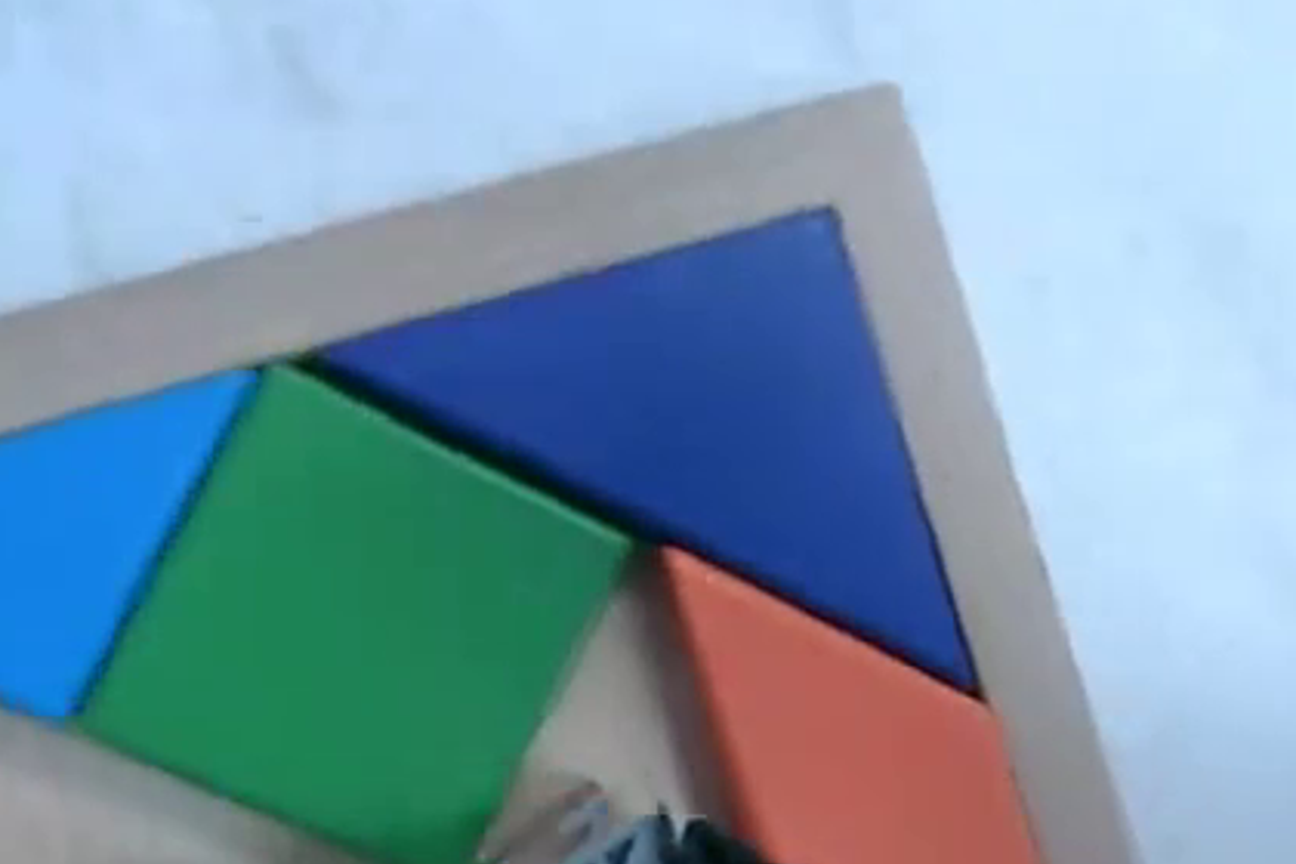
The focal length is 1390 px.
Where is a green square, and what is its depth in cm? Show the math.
Location: (356, 618)
Opposite edges: (171, 540), (537, 725)
Size in the image = √((537 - 171)² + (725 - 540)²) = 410 px
Physical size ≈ 3.5 cm
Distance from the camera = focal length × physical size / size in the image = 1390 × 3.5 / 410 = 11.9 cm
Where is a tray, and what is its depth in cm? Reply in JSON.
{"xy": [970, 492], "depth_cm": 13.5}
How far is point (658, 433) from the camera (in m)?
0.128
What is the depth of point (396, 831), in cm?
12.4
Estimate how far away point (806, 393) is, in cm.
13.1
